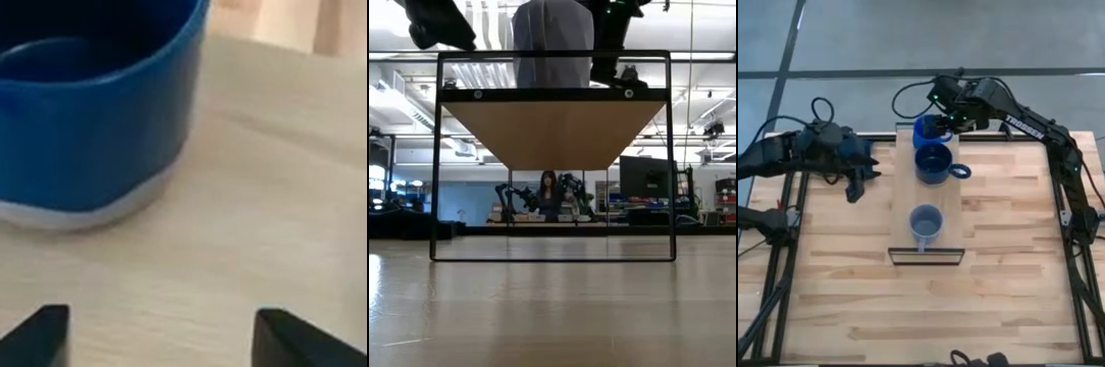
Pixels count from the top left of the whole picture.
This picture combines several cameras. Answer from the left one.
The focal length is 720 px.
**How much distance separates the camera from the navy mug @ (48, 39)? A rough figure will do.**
Around 32 cm.

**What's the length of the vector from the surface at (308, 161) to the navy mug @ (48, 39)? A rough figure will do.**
Around 13 cm.

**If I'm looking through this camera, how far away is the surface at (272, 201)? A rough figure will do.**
Around 30 cm.

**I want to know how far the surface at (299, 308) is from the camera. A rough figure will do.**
Around 27 cm.

